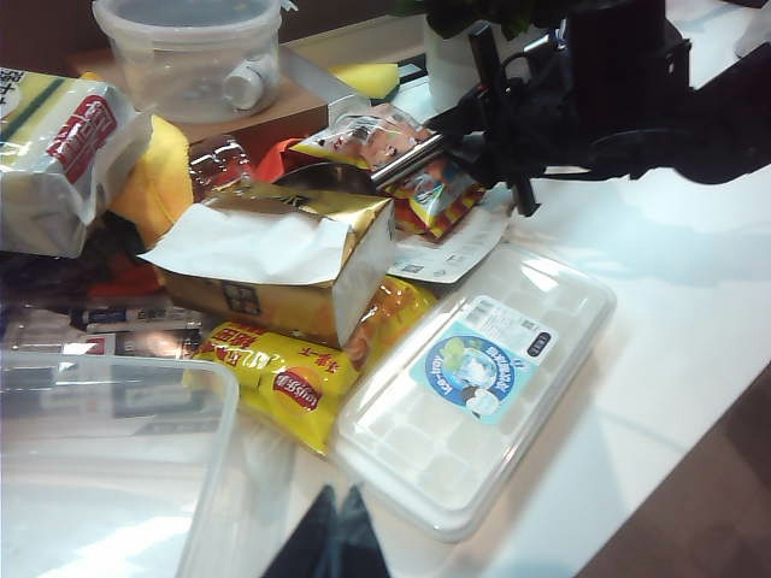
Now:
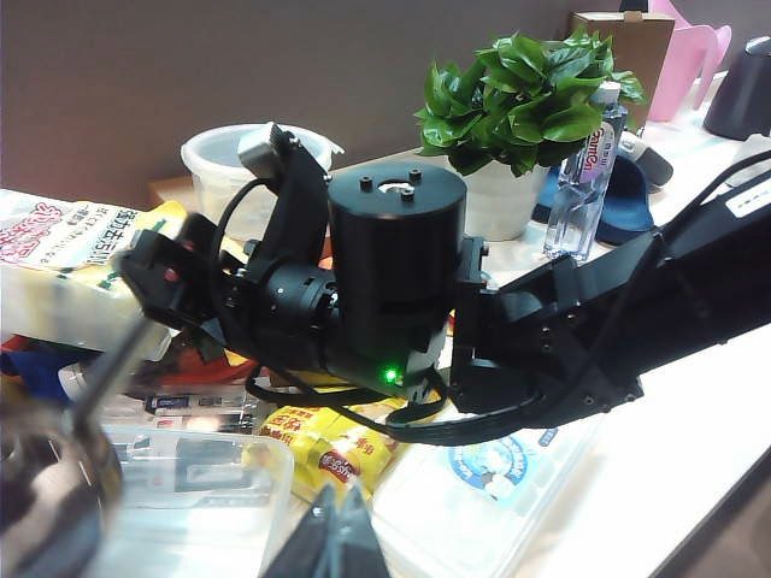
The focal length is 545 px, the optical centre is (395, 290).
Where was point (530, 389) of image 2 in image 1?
moved
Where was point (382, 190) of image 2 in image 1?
moved
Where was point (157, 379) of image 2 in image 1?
[85, 291]
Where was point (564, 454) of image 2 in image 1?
[556, 365]
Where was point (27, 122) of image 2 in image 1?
out of view
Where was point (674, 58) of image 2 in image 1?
out of view
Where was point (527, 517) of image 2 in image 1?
[513, 436]
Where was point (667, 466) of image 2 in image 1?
[669, 372]
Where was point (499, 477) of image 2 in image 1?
[482, 391]
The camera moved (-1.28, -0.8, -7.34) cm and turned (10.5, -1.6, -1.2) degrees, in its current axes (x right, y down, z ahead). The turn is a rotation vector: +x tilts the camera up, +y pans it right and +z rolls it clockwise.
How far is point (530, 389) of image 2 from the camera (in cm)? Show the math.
Same point in image 1: it moved, so can't triangulate
Depth: about 23.8 cm
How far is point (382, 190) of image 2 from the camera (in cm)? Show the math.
Same point in image 1: it moved, so can't triangulate
Depth: about 21.7 cm
